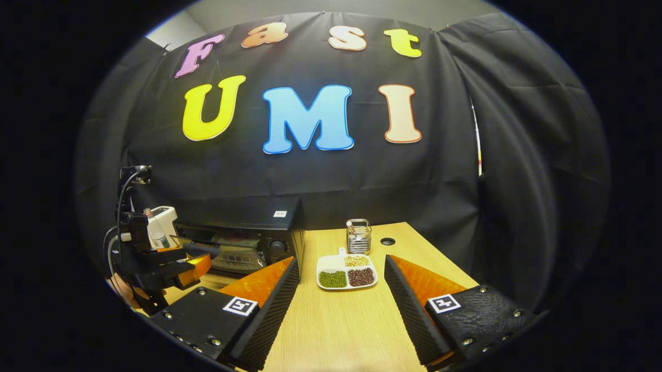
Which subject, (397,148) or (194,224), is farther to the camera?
(397,148)

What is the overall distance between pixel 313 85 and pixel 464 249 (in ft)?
3.772

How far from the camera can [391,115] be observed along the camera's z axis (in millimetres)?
645

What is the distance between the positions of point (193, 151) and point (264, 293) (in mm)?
806

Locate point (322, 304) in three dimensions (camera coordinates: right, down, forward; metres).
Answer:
(-0.023, 0.294, 0.317)

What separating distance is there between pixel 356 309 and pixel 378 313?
0.048 m

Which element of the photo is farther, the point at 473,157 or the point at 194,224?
the point at 473,157

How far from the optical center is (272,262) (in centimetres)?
36.4

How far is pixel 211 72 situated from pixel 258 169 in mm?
640

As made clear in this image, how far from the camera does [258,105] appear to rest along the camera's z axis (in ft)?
1.981

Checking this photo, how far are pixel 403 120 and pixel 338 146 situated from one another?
0.988 feet

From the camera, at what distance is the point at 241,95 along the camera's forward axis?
590mm

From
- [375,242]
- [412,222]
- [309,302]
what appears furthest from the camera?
[412,222]

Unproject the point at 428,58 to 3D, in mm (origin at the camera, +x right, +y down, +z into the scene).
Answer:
(499, -762, 612)

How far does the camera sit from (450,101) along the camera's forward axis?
2.091 ft

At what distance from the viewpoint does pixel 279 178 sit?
655 mm

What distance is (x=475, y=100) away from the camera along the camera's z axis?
1.914ft

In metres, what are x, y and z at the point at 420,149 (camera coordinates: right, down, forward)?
(0.372, -0.172, 0.672)

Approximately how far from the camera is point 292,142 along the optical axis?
2.088 ft

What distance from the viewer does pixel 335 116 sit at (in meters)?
0.628

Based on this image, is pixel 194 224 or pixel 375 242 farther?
pixel 375 242

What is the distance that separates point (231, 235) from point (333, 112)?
567 mm

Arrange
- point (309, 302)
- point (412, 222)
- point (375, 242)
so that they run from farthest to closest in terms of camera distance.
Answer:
point (412, 222) → point (375, 242) → point (309, 302)
